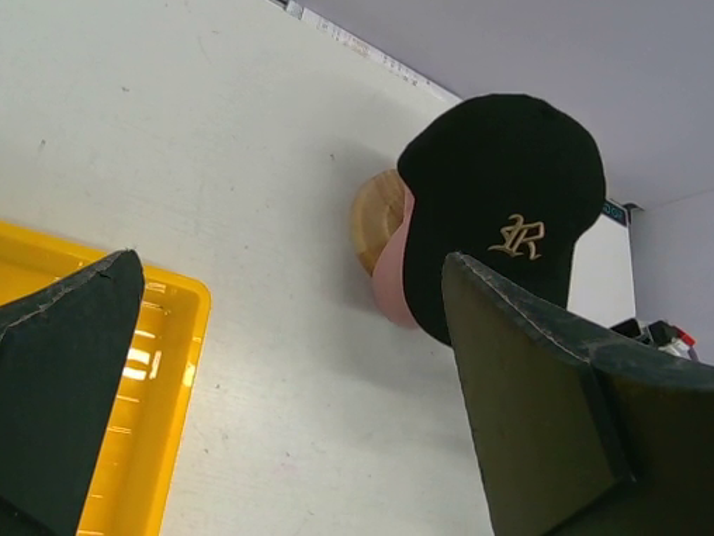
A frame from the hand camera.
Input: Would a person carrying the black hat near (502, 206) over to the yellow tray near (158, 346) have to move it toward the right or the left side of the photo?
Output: left
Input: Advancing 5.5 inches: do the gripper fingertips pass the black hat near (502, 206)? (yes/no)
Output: no
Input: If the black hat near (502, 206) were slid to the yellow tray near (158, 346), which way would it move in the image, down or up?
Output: down
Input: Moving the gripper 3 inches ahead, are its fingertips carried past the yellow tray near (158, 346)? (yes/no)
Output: no
